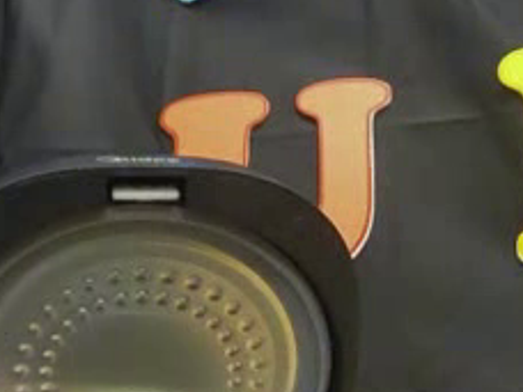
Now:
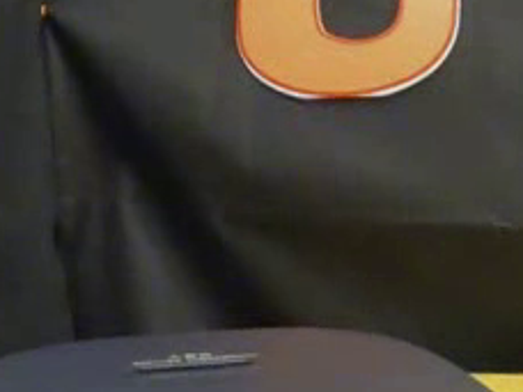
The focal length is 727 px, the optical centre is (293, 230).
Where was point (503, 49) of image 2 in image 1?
[413, 239]
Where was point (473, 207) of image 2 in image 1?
[388, 380]
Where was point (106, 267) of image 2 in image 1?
out of view
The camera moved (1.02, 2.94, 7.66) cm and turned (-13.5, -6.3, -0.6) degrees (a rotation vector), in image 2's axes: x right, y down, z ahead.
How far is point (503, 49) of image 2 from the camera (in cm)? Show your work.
In image 1: (413, 239)
Lens distortion: too large to triangulate
Depth by eye ~ 71.1 cm
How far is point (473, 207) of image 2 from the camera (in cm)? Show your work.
In image 1: (388, 380)
Lens distortion: too large to triangulate
Depth by eye ~ 72.9 cm
